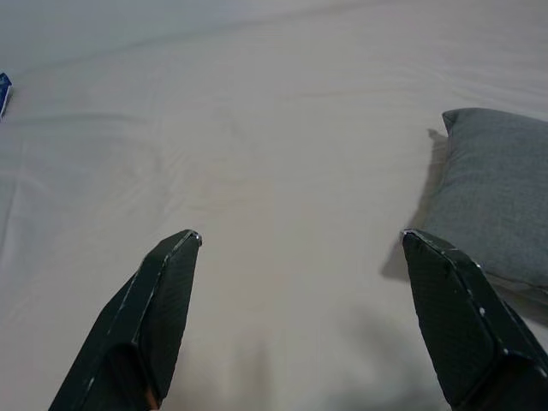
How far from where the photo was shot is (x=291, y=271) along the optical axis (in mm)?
386

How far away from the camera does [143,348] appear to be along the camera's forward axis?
0.068 metres

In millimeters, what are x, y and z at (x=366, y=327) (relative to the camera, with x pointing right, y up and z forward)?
(89, -122, 342)

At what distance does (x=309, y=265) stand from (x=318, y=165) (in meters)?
0.162

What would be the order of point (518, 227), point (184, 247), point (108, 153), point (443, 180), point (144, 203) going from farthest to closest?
point (108, 153)
point (144, 203)
point (443, 180)
point (518, 227)
point (184, 247)

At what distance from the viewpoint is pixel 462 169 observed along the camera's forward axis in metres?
0.377

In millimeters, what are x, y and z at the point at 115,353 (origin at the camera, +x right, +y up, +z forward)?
(-30, -28, 64)

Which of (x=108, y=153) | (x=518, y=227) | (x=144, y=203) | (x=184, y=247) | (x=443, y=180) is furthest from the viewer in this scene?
(x=108, y=153)

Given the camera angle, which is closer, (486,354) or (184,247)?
(486,354)

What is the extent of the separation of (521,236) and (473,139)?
0.138 meters

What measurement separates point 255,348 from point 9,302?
30.8 centimetres

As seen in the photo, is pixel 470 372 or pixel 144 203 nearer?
pixel 470 372

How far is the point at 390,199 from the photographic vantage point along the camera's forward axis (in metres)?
0.441

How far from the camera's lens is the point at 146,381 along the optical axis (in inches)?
2.80

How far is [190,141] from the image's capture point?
0.550m

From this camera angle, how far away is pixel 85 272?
426 millimetres

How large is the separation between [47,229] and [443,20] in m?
0.909

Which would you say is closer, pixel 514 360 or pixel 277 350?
pixel 514 360

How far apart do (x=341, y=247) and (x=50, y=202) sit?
425 mm

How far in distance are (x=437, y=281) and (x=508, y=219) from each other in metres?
0.292

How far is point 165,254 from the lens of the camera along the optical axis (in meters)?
0.086

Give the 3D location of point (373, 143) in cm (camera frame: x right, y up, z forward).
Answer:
(14.4, 9.0, 51.2)

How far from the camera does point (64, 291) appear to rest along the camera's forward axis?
0.413 metres
